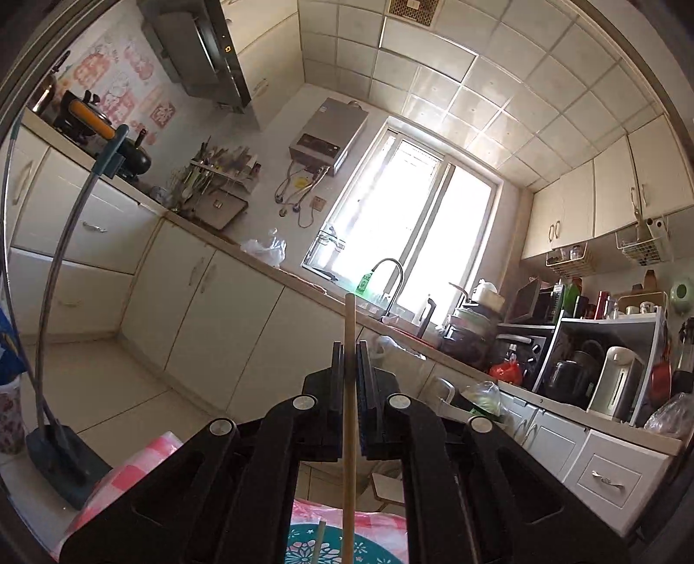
What's the camera's distance to the spot at (252, 388) in meters? A rough figure will do.
Answer: 1.1 meters
What's the camera's distance to the spot at (486, 266) in meters? A rough figure will do.
Answer: 1.8 meters
What's the camera's distance to the spot at (307, 283) in meters? A rough figure will do.
Answer: 1.1 meters
What's the camera's distance to the spot at (286, 202) in meters? A rough figure will do.
Answer: 1.7 meters
What's the camera's distance to the spot at (552, 174) in meters? A rough figure will do.
Answer: 1.5 meters
What's the camera's distance to the spot at (374, 81) in meters? A rough figure will do.
Answer: 1.5 meters
Is the spot at (296, 389) more distant from the camera than 2 meters?
Answer: no
Using depth, how far is the spot at (296, 389) from the spot at (552, 174) in meters? A rough figure will do.
Answer: 2.3 meters
